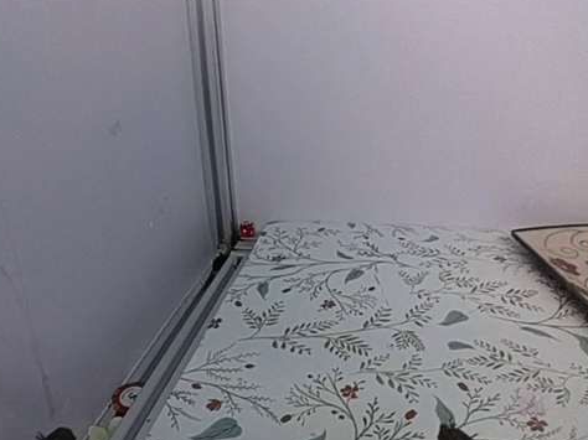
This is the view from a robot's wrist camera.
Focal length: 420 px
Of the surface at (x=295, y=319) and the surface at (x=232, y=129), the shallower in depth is the surface at (x=295, y=319).
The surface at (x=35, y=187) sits 9.7 in from the camera.
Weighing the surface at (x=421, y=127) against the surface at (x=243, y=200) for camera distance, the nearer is the surface at (x=421, y=127).
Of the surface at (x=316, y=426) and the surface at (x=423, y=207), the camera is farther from the surface at (x=423, y=207).
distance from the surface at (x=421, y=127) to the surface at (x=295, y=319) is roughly 11.4 in
